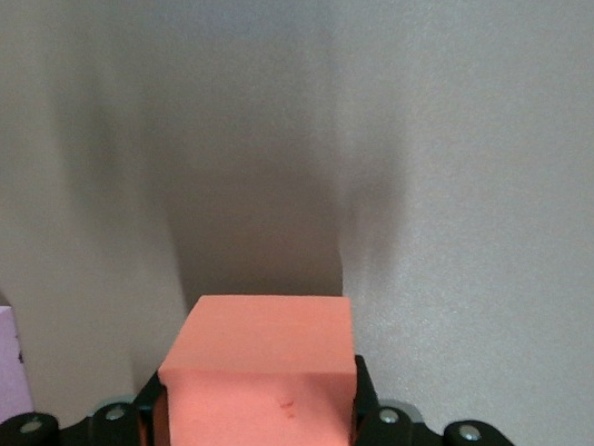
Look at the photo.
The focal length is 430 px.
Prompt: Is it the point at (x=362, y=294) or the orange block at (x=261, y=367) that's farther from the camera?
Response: the point at (x=362, y=294)

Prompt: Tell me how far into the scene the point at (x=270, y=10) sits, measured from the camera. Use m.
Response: 0.168 m

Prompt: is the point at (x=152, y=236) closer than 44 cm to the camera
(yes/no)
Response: yes

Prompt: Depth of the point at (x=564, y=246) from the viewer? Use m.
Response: 0.176 m

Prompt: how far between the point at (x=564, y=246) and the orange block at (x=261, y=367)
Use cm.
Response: 13.4 cm

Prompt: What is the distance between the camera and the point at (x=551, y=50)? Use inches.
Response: 6.3 in

